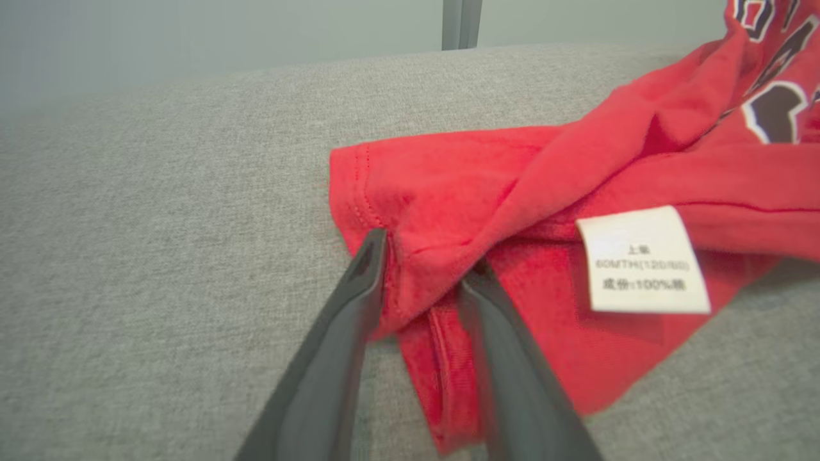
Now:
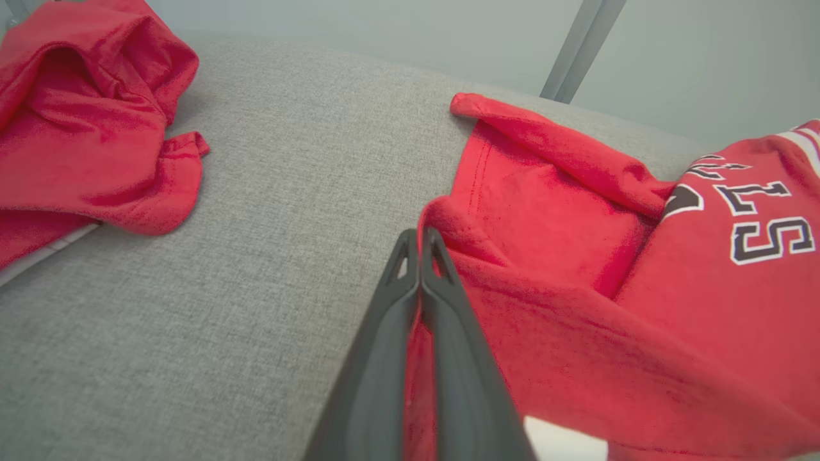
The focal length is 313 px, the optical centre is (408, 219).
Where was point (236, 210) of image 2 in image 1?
out of view
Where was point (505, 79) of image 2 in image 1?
[397, 44]
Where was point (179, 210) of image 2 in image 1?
out of view
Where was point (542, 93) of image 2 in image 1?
[442, 47]
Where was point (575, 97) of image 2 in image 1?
[479, 38]
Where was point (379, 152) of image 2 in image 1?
[164, 233]
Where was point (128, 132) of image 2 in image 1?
out of view
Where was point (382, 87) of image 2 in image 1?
[190, 120]
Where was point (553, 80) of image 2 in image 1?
[449, 29]
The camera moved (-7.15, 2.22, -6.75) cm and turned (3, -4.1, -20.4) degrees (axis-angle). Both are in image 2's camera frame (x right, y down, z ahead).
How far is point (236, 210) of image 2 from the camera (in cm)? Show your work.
Same point in image 1: out of view, so can't triangulate
Depth by eye ≈ 15.6 cm
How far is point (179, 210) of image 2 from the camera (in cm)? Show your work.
Same point in image 1: out of view, so can't triangulate
Depth by eye ≈ 14.4 cm
